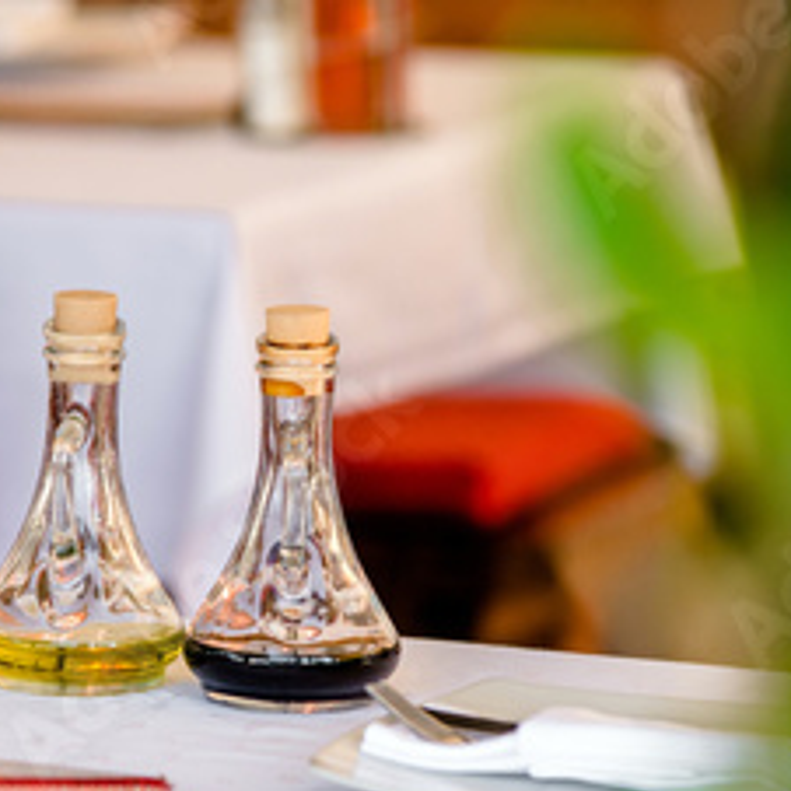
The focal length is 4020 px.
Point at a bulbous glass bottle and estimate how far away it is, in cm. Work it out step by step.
Pixel: (292, 551)
Opposite edges: (288, 708), (299, 306)
Size in the image = sqrt((299 - 288)^2 + (708 - 306)^2) = 402 px
True size: about 18.2 cm
Distance = focal length * true size / size in the image = 4020 * 18.2 / 402 = 182.0 cm
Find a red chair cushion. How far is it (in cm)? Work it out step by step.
Pixel: (484, 449)
Opposite edges: (337, 463), (656, 435)
Size in the image = sqrt((656 - 337)^2 + (463 - 435)^2) = 320 px
True size: about 28.3 cm
Distance = focal length * true size / size in the image = 4020 * 28.3 / 320 = 355.5 cm
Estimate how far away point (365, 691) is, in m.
1.83
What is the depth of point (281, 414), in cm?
181.5
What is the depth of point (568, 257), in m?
0.81
